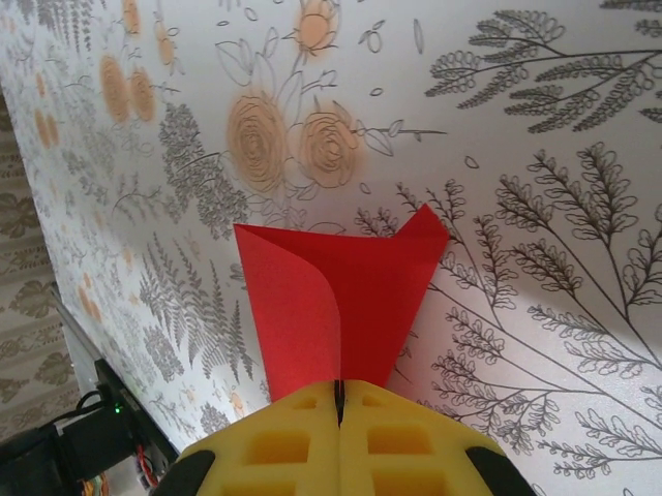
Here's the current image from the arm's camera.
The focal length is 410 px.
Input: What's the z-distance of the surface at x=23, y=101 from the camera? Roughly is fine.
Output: Close to 43 centimetres.
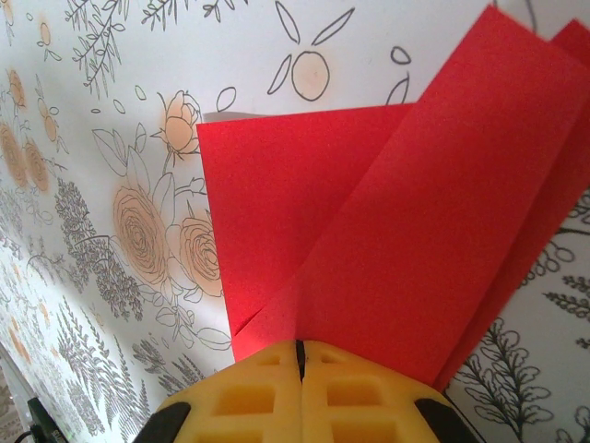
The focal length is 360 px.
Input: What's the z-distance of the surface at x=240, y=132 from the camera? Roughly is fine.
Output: Close to 9 centimetres.
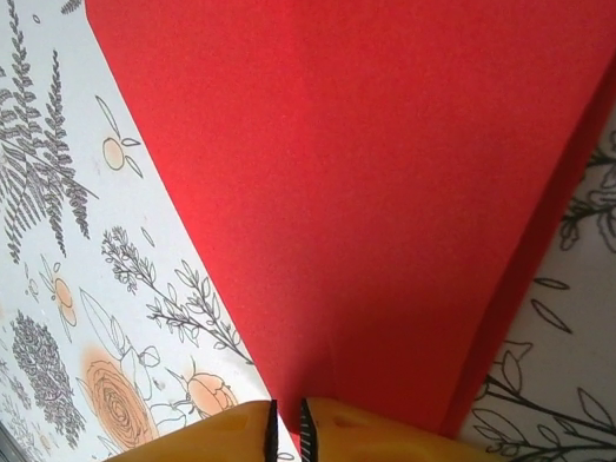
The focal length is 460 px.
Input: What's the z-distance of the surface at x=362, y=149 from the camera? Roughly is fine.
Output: Close to 7 centimetres.
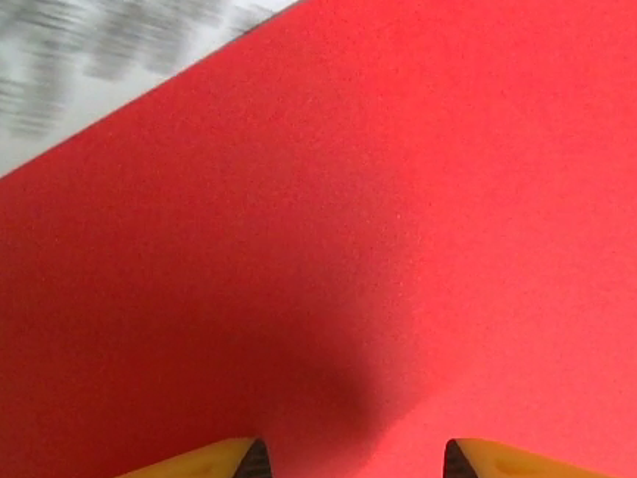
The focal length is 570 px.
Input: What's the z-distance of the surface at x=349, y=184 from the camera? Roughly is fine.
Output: Close to 9 centimetres.
